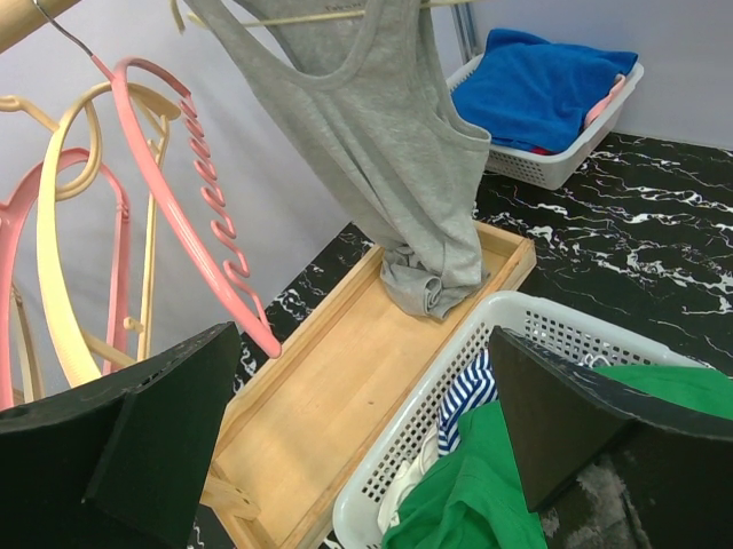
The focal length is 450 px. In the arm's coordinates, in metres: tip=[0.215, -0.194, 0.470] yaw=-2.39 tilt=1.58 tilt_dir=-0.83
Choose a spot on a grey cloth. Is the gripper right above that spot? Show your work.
Grey cloth: pixel (362, 103)
Spot straight below the gripper: (496, 527)
Offset right in the picture ≈ -0.045 m
Offset up in the picture ≈ 0.378 m
Picture right, in the arm's axes = (cos(yaw), sin(yaw)) = (cos(-2.39), sin(-2.39)) = (-0.731, -0.683)
Picture up, in the arm's axes = (-sin(yaw), cos(yaw)) = (0.683, -0.731)
Move = offset right × picture right + offset up × picture up = -0.045 × (-0.731, -0.683) + 0.378 × (0.683, -0.731) = (0.291, -0.246) m
Target = tip + move = (0.215, -0.194) + (0.291, -0.246) = (0.506, -0.440) m
Length of the move = √(0.291² + (-0.246)²) = 0.381 m
Lined up (within 0.02 m)? 0.381 ≥ 0.02, so no
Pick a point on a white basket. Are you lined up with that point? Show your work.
White basket: pixel (568, 332)
Spot straight below the gripper: (496, 527)
Offset right in the picture ≈ 0.110 m
Offset up in the picture ≈ 0.207 m
Picture right, in the arm's axes = (cos(yaw), sin(yaw)) = (cos(-2.39), sin(-2.39)) = (-0.731, -0.683)
Picture up, in the arm's axes = (-sin(yaw), cos(yaw)) = (0.683, -0.731)
Move = offset right × picture right + offset up × picture up = 0.110 × (-0.731, -0.683) + 0.207 × (0.683, -0.731) = (0.061, -0.226) m
Target = tip + move = (0.215, -0.194) + (0.061, -0.226) = (0.276, -0.420) m
Length of the move = √(0.061² + (-0.226)²) = 0.234 m
Lined up (within 0.02 m)? 0.234 ≥ 0.02, so no
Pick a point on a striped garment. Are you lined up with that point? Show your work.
Striped garment: pixel (472, 389)
Spot straight below the gripper: (496, 527)
Offset right in the picture ≈ -0.006 m
Offset up in the picture ≈ 0.143 m
Picture right, in the arm's axes = (cos(yaw), sin(yaw)) = (cos(-2.39), sin(-2.39)) = (-0.731, -0.683)
Picture up, in the arm's axes = (-sin(yaw), cos(yaw)) = (0.683, -0.731)
Move = offset right × picture right + offset up × picture up = -0.006 × (-0.731, -0.683) + 0.143 × (0.683, -0.731) = (0.102, -0.100) m
Target = tip + move = (0.215, -0.194) + (0.102, -0.100) = (0.317, -0.294) m
Length of the move = √(0.102² + (-0.100)²) = 0.143 m
Lined up (within 0.02 m)? 0.143 ≥ 0.02, so no
